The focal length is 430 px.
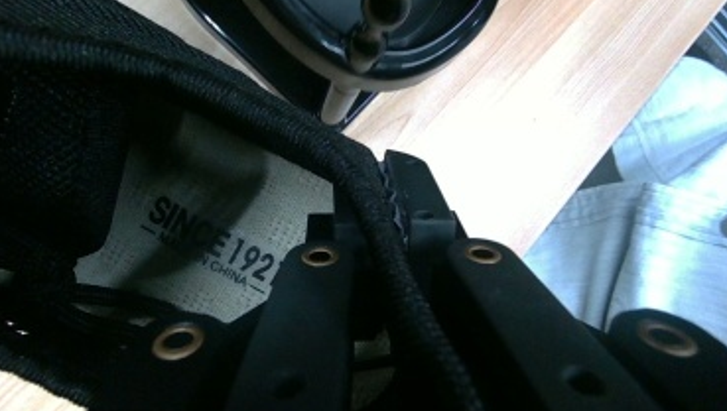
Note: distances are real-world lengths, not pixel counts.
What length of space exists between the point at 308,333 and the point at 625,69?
0.359m

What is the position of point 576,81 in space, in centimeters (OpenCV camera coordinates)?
(15.7, -9.2, 31.9)

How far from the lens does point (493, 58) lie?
30.6cm

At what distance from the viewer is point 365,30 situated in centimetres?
14.6

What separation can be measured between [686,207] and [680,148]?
0.283 ft

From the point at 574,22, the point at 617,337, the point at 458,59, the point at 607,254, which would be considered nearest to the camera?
the point at 617,337

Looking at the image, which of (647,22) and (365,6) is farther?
(647,22)

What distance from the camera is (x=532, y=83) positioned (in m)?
0.311

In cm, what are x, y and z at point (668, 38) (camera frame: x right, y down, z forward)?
(23.8, -13.1, 33.9)

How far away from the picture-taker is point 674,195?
323 mm

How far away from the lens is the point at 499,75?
1.003ft

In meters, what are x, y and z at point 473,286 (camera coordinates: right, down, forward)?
(0.018, 0.013, 0.071)

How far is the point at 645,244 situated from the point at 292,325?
1.120 feet

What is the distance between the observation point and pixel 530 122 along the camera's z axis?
0.309 metres

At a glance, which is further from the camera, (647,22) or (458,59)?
(647,22)

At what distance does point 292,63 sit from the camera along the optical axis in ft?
0.870

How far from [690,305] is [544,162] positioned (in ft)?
0.471

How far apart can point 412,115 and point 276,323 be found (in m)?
0.245

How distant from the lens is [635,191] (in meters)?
0.343

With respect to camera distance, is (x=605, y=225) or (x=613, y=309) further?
(x=605, y=225)

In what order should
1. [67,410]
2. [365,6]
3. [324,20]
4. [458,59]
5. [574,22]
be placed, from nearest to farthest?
[365,6]
[324,20]
[67,410]
[458,59]
[574,22]

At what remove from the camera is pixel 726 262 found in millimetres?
309

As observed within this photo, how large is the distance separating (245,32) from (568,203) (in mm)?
297
